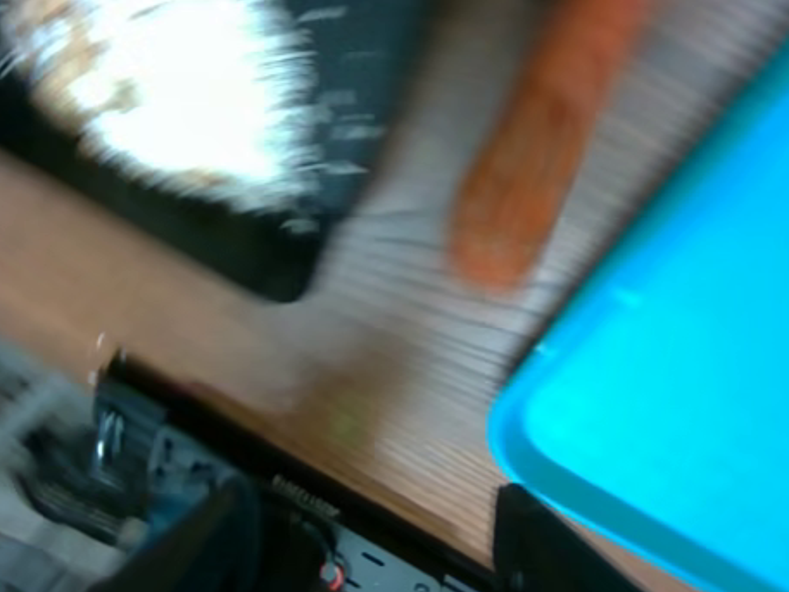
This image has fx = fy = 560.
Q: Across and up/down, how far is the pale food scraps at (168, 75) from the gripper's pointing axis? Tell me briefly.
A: Go 8.1 cm to the left and 5.8 cm up.
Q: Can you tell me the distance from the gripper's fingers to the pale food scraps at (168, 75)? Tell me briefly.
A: Estimated at 19.3 cm.
